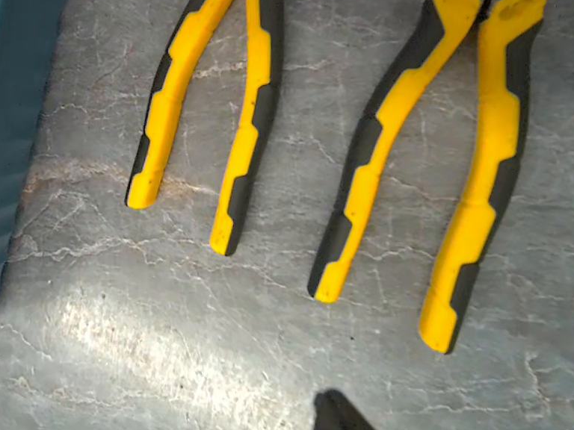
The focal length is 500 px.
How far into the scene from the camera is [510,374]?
228mm

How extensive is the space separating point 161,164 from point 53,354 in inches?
4.51

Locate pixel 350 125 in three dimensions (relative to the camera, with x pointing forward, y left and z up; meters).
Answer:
(0.218, -0.024, 0.035)

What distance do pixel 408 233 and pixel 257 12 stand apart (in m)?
0.100

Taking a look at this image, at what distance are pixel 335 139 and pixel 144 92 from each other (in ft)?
0.283

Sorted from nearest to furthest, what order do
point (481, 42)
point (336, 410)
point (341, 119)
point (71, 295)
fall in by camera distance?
point (336, 410)
point (481, 42)
point (341, 119)
point (71, 295)

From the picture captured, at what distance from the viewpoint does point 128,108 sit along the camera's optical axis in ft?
0.739

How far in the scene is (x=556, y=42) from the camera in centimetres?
20.8

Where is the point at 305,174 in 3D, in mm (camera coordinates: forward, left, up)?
(223, -6, 17)

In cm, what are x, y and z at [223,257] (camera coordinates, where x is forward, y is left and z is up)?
(23.2, 3.0, -1.7)

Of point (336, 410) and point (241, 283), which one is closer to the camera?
point (336, 410)

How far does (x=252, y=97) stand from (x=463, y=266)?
3.63 inches

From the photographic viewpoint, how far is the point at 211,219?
9.05 inches

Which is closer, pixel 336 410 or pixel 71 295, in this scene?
pixel 336 410

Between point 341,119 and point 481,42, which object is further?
point 341,119

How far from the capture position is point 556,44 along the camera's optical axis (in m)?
0.209

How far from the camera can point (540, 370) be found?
0.227m

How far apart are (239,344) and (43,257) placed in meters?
0.105

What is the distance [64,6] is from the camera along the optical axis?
22.0 cm

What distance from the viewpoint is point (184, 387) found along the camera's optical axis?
24.3cm

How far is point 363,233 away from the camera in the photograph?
211 millimetres

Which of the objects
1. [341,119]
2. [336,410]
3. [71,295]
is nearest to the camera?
[336,410]

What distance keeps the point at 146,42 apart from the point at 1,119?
7.4 centimetres
